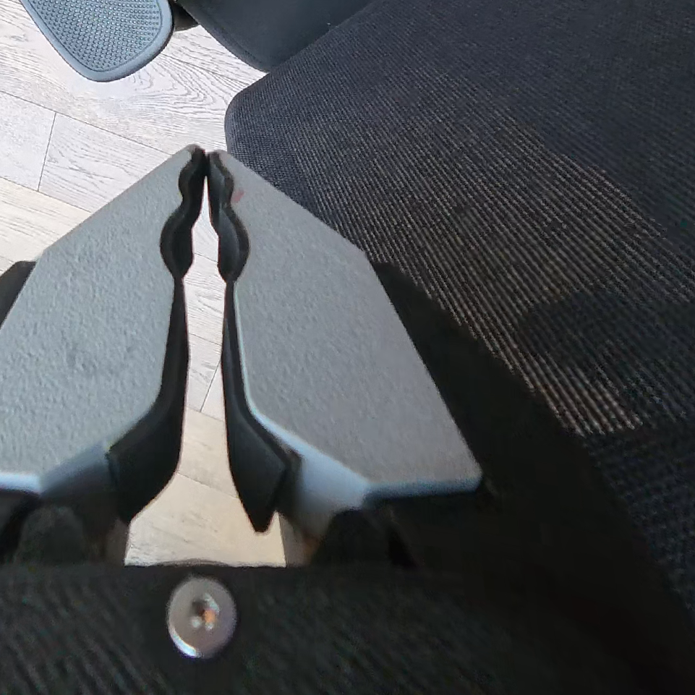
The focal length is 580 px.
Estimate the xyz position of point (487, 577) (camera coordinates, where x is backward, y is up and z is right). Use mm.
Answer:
(-67, -20, 12)

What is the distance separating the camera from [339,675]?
0.180 ft

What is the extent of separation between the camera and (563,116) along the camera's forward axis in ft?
0.641

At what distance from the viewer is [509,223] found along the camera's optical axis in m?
0.182

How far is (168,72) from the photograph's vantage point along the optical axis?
35.60 inches

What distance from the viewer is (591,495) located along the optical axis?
7.6 cm

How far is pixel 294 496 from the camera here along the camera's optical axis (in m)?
0.077

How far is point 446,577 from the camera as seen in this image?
6.7 centimetres

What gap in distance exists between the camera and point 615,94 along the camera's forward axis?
19.1 centimetres

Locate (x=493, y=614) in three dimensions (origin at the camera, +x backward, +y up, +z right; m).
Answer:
(-0.061, -0.021, 0.011)

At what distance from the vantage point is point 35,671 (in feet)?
0.162
